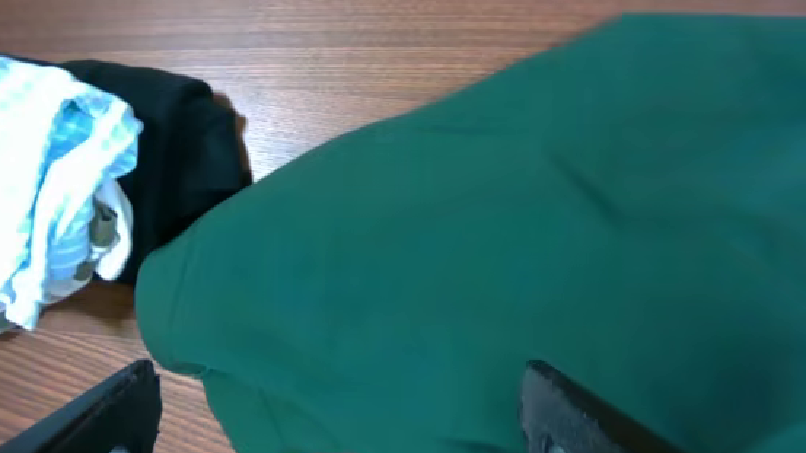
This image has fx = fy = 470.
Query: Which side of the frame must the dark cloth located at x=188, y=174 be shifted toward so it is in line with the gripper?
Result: Right
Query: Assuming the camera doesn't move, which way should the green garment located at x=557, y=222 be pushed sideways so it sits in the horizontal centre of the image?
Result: Left
